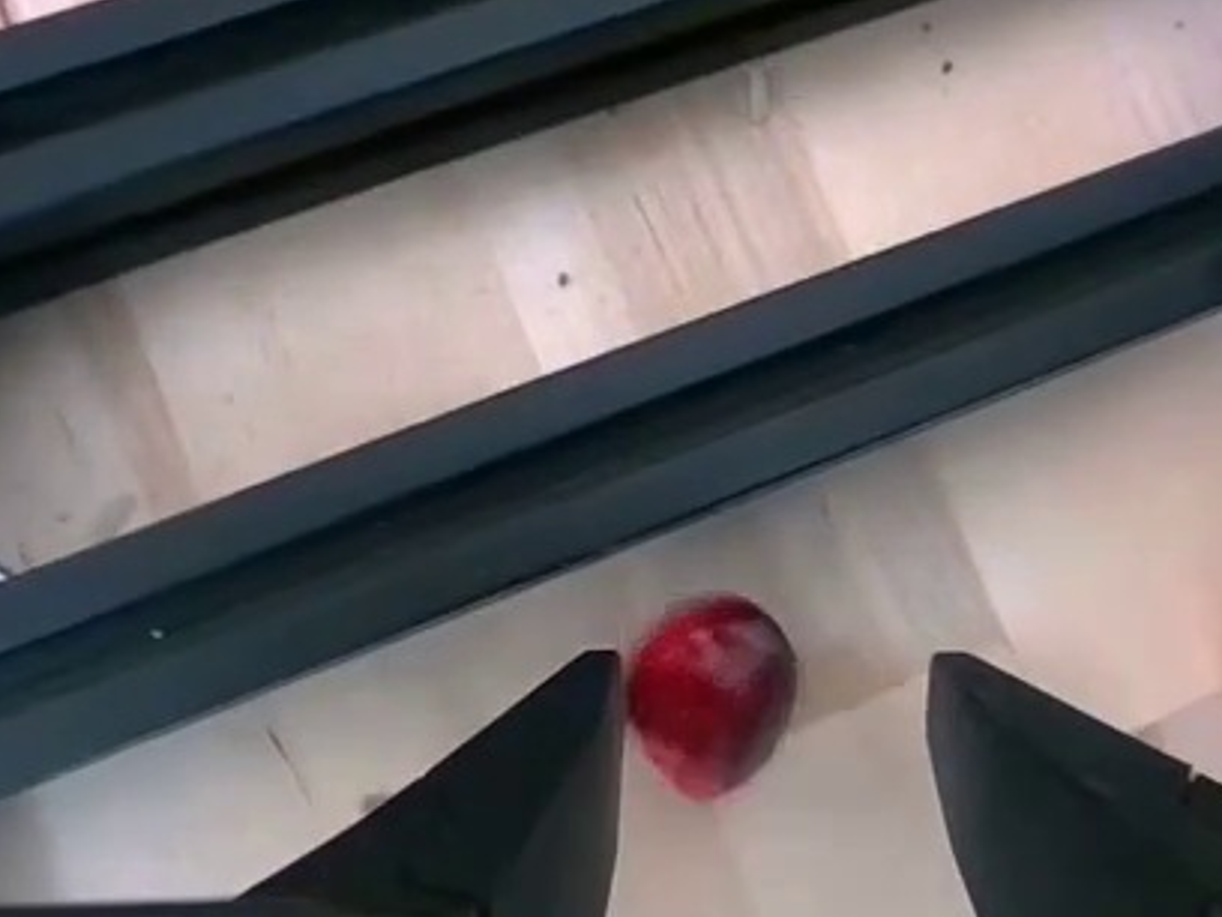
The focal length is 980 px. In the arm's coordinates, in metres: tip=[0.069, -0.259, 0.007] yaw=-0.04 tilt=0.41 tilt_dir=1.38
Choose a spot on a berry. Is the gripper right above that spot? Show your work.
Berry: at (714, 690)
Where the gripper would land: (794, 688)
Gap right in the image ~ -0.010 m
Gap up in the image ~ 0.001 m
Image right, in the arm's axes = (cos(yaw), sin(yaw)) = (cos(-0.04), sin(-0.04)) = (0.999, -0.040)
Image up, in the arm's axes = (-sin(yaw), cos(yaw)) = (0.040, 0.999)
Move = gap right * image right + gap up * image up = -0.010 * (0.999, -0.040) + 0.001 * (0.040, 0.999) = (-0.010, 0.001) m
Goal = tip + move = (0.069, -0.259) + (-0.010, 0.001) = (0.059, -0.258) m
Length of the move = sqrt((-0.010)**2 + 0.001**2) = 0.010 m
Lined up (within 0.02 m)? 0.010 < 0.02, so yes
